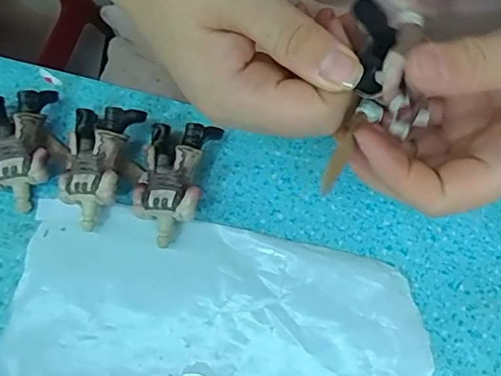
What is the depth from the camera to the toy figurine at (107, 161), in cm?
25.3
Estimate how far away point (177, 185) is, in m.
0.240
